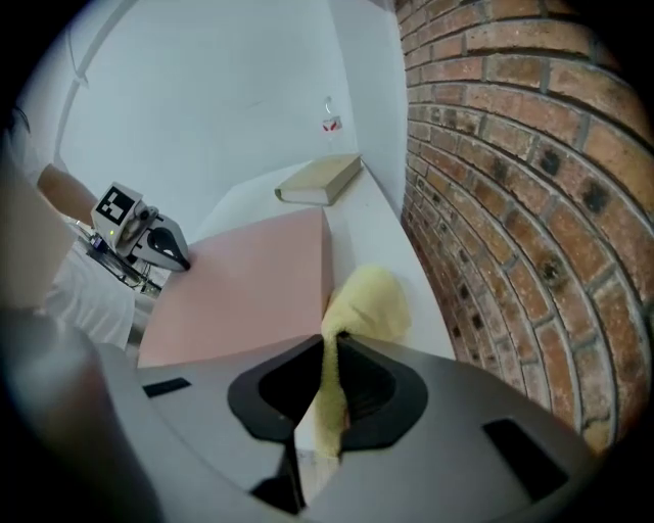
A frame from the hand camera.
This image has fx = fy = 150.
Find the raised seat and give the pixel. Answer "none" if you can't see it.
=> none
Seen from the camera, which is farther off, the spot at (261, 328) or the spot at (358, 186)?
=> the spot at (358, 186)
From the camera, how far is the bunched pale-yellow cloth? Roughly is fine. Answer "none" if you can't see it.
=> 125 millimetres
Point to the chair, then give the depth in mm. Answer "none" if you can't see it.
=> none
Looking at this photo, is the spot at (327, 185) farther from the camera than the spot at (225, 302)?
=> yep
